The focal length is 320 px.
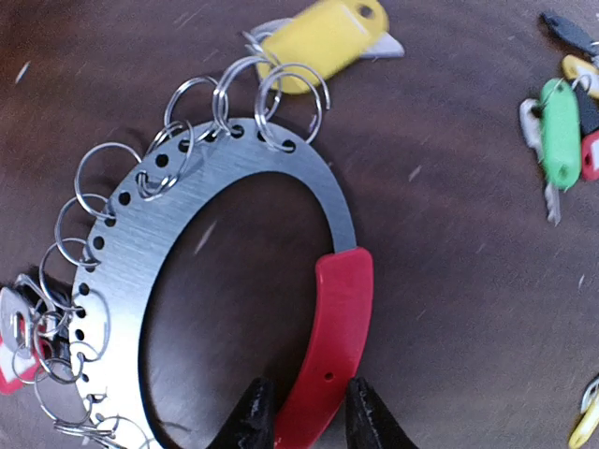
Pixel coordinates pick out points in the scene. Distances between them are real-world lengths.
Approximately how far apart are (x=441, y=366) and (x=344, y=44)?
11.6cm

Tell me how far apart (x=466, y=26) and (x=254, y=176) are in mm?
107

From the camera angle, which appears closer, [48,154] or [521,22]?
[48,154]

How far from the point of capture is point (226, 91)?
88 mm

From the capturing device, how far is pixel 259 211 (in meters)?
0.09

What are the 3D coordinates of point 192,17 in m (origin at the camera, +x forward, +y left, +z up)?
(0.089, 0.038, 0.071)

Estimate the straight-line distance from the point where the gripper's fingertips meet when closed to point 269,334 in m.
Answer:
0.02

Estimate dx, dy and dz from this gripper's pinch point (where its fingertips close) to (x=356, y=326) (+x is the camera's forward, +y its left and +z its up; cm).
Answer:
(0.0, -1.4, 2.3)

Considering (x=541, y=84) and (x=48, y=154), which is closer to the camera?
(x=48, y=154)

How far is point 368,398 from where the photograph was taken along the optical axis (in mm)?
75

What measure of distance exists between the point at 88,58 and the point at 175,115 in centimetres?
4.5

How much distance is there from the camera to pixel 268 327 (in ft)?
0.30

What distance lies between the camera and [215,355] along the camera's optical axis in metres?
0.09

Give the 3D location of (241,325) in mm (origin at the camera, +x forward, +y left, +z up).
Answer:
(91, 19, -31)

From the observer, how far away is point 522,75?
0.11 meters

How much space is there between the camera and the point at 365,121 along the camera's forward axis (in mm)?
96

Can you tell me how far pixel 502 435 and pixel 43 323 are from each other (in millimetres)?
195

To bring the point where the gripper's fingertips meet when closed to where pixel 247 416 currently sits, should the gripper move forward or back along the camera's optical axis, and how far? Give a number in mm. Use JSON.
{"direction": "back", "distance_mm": 24}

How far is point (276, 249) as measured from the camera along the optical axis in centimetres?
9.3

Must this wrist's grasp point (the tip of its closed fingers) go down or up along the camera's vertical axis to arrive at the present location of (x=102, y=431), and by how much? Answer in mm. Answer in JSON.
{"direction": "down", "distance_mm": 21}

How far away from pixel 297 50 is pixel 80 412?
148 millimetres

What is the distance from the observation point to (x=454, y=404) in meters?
0.10

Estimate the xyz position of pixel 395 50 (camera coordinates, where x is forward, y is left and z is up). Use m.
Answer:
(0.097, -0.032, 0.060)

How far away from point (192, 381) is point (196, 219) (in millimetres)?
52
